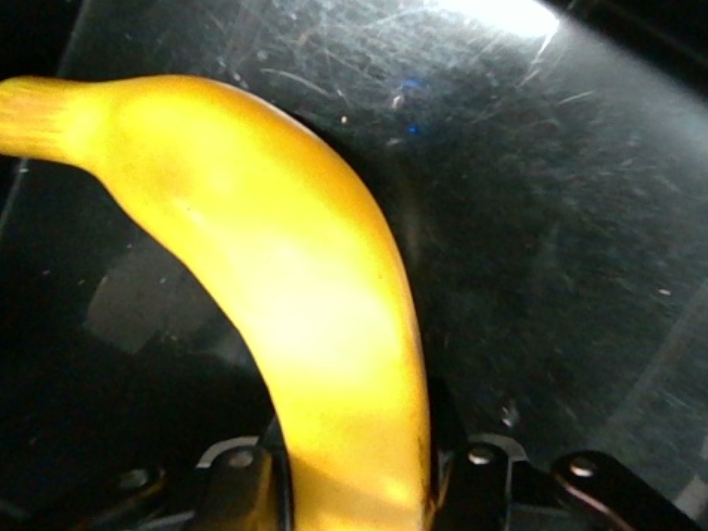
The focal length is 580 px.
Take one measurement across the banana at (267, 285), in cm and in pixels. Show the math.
True size ≈ 10.4 cm
Opposite edges: (108, 82), (428, 490)
Size in pixels = √((428 - 108)² + (490 - 82)²) = 519 px
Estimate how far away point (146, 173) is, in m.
0.10
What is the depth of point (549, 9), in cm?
13.7
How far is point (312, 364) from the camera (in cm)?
10.8
